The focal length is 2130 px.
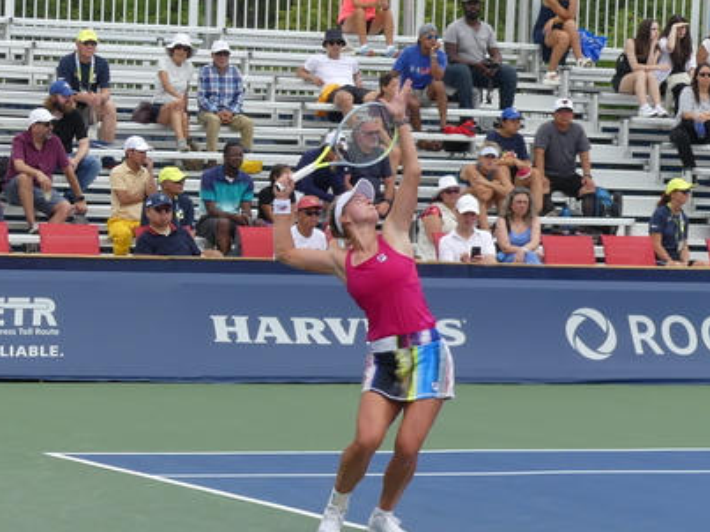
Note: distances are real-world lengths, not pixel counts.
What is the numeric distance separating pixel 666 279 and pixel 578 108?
22.6 feet

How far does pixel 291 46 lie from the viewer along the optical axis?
91.5ft

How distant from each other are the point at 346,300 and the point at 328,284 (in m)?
0.24

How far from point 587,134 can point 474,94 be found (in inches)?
58.8

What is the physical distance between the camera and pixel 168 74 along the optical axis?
24749 mm

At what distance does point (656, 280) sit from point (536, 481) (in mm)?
7398

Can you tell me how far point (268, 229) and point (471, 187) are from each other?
8.70 ft

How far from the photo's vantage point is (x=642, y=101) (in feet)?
87.6

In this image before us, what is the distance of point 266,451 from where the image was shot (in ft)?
50.2

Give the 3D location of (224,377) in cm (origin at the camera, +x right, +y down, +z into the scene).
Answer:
(-120, 103, 1971)

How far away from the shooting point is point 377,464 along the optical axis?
588 inches

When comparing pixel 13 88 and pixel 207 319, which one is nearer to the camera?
pixel 207 319

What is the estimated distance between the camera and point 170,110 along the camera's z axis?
2440 centimetres

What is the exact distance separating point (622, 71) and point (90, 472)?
14932mm

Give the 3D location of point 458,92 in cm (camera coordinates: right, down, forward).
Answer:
(127, -211, 2609)

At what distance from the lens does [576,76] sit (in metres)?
28.2

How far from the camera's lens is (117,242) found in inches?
845

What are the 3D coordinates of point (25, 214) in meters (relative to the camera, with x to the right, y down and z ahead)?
(-3.41, -0.53, 22.34)

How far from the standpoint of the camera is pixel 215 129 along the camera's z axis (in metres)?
24.4

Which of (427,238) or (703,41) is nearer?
(427,238)

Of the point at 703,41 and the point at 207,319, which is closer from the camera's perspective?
the point at 207,319
